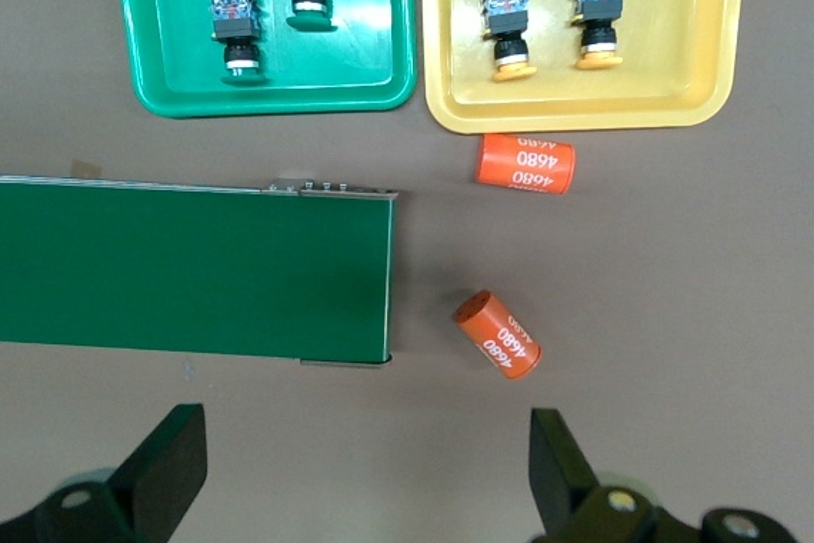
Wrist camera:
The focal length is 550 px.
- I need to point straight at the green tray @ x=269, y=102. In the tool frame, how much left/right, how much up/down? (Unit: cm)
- Left: 11.1 centimetres / up: 12.7 centimetres
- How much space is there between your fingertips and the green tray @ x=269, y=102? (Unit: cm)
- Approx. 38.7 centimetres
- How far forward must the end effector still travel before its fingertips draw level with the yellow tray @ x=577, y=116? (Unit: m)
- Approx. 0.339 metres
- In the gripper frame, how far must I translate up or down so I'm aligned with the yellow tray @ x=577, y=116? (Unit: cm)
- Up: 11.4 centimetres
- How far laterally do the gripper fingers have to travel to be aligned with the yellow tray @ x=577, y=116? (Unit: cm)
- Right: 16.3 centimetres
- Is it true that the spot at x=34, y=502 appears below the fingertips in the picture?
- Yes
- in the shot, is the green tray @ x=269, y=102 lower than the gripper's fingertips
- No
